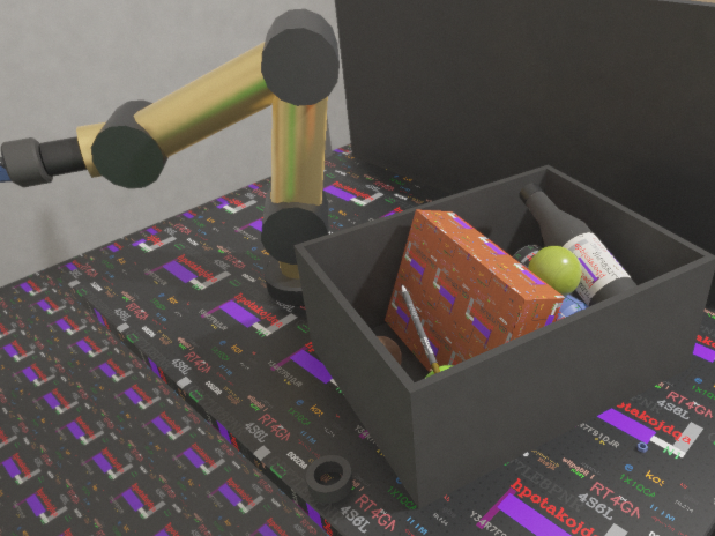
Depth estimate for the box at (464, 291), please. 29 inches.
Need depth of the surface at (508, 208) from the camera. 36 inches.
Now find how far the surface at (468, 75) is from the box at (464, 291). 22 inches.
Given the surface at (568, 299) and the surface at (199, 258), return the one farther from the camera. The surface at (199, 258).
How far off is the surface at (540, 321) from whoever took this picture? 27 inches.
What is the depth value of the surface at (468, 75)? 45 inches.
